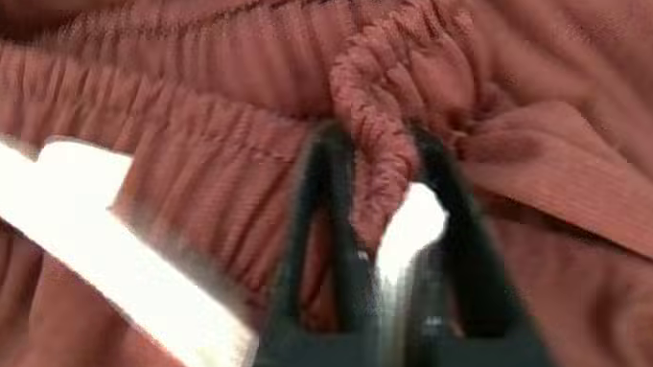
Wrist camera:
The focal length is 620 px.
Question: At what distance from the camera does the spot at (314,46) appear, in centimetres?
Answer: Looks like 13.2 centimetres.

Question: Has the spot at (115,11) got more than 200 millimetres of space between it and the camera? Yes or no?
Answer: No

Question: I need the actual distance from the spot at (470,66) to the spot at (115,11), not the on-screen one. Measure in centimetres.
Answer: It's about 8.5 centimetres.

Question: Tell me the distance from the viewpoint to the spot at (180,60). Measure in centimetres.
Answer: Close to 13.8 centimetres.

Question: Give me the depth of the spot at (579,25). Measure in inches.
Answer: Around 5.2 inches.

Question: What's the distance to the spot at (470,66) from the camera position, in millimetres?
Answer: That's 128 millimetres.

